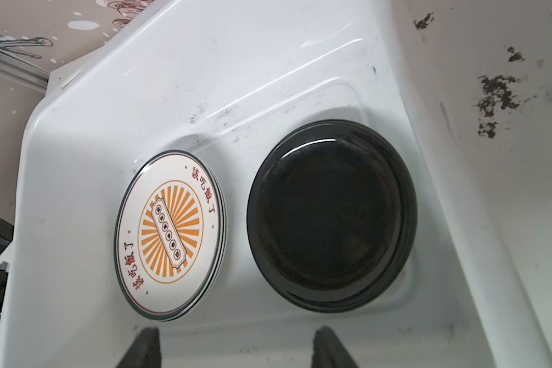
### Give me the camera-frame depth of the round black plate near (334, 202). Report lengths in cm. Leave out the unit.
30.0

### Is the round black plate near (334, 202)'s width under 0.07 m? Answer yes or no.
no

